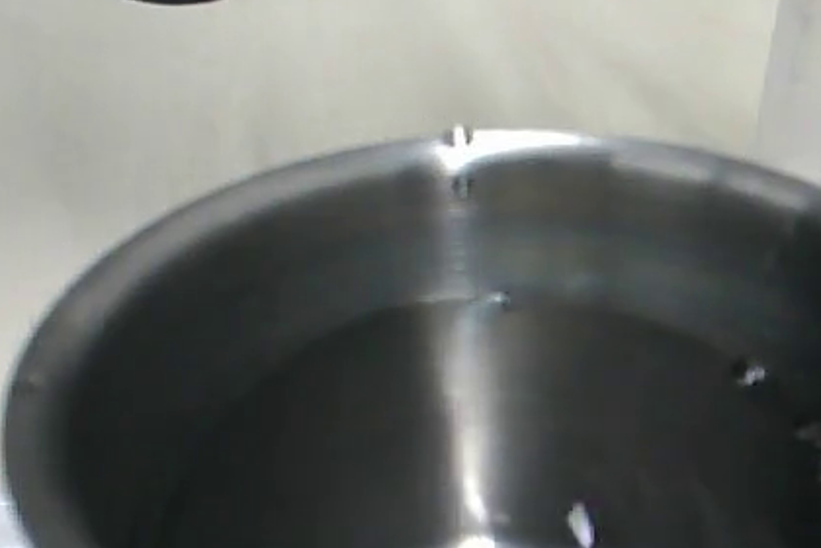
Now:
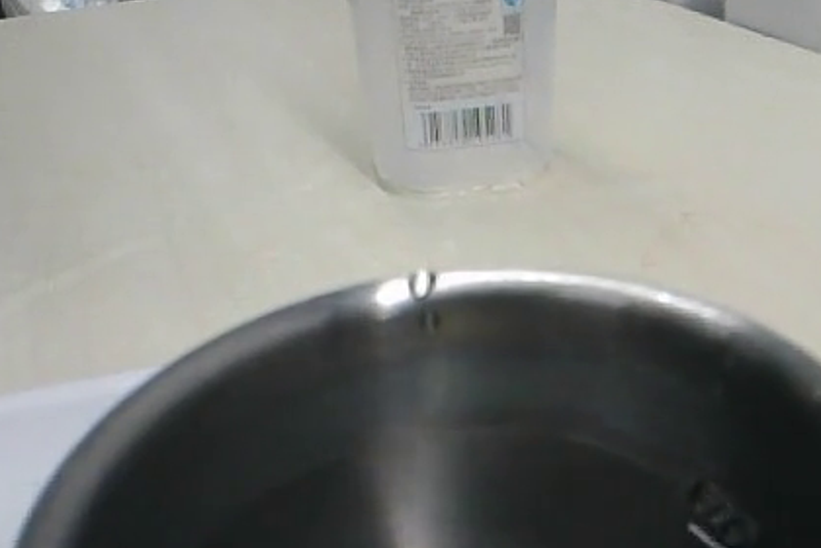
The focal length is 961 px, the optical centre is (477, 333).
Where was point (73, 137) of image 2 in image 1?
[412, 98]
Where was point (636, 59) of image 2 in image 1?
out of view
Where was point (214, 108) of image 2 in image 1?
[556, 84]
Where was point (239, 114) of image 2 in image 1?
[585, 96]
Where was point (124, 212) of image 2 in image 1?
hidden
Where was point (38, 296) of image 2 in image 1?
hidden
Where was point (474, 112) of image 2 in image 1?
out of view
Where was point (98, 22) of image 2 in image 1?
out of view
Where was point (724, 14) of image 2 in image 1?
out of view
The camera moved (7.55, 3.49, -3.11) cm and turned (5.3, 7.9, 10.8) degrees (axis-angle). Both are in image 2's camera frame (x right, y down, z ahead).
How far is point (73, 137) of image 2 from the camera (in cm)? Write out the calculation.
Match in image 1: (412, 98)
Lens distortion: small
Without the rotation = (412, 98) rotated by (-5.3, -7.9, -10.8) degrees = (245, 215)
Shift in x = 245 − 73 = 172 px
Pixels from centre = 245 − 477 = -232 px
Depth = (focal length × move right − pixels from centre × move ahead) / shift = (961 × 7.55 − (-232) × (-3.11)) / 172 = (7255.55 − 721.52) / 172 = 6534.03 / 172 = 38.0 cm
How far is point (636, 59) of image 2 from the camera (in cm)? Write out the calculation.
Match in image 1: out of view, so can't triangulate
Estimated depth ≈ 44.6 cm
